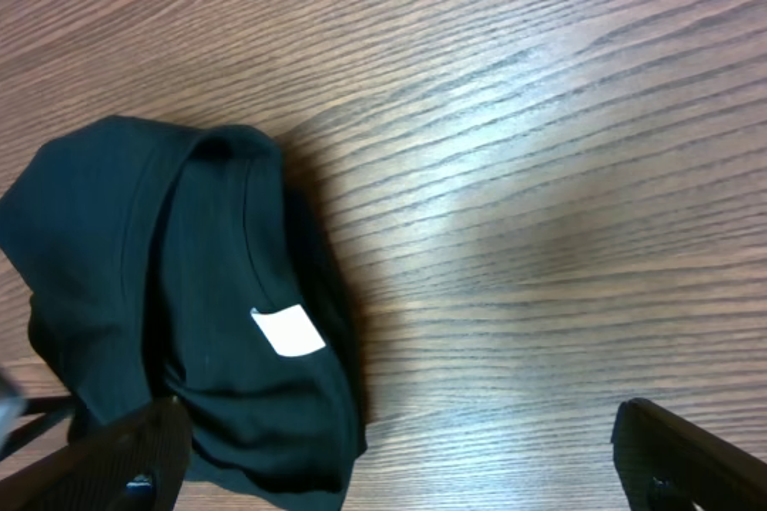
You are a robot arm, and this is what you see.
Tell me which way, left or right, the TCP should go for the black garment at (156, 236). left
